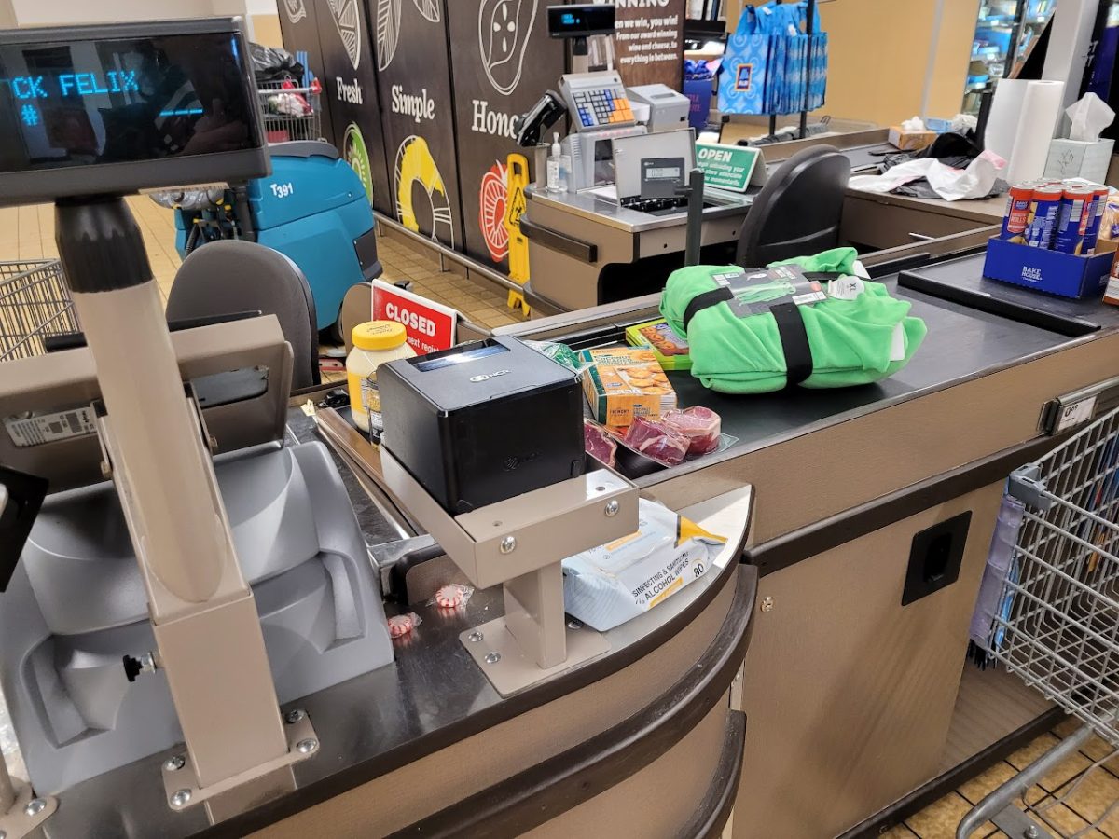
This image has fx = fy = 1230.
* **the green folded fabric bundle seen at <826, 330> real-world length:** 0.3 meters
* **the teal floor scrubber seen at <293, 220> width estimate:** 0.7 meters
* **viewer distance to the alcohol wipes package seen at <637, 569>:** 1.3 meters
